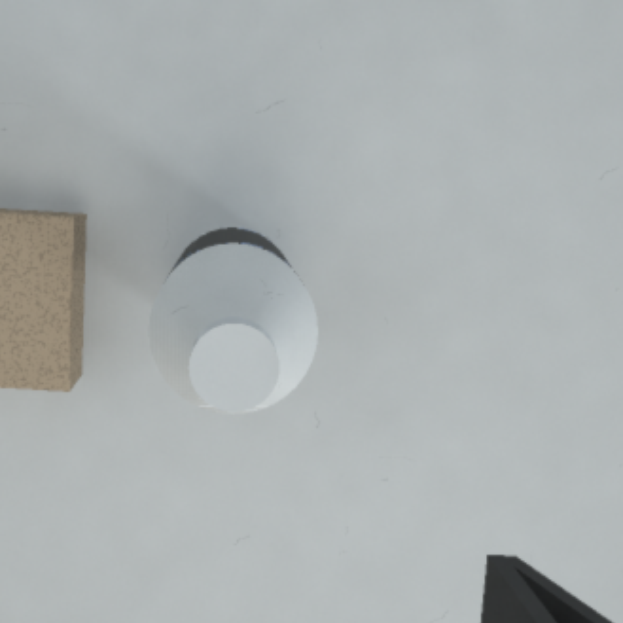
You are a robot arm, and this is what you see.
side offset from the jaws to the surface at (133, 129) ... left by 2.0 inches
side offset from the jaws to the surface at (16, 148) ... left by 4.6 inches
the surface at (133, 317) left/right of gripper ... left
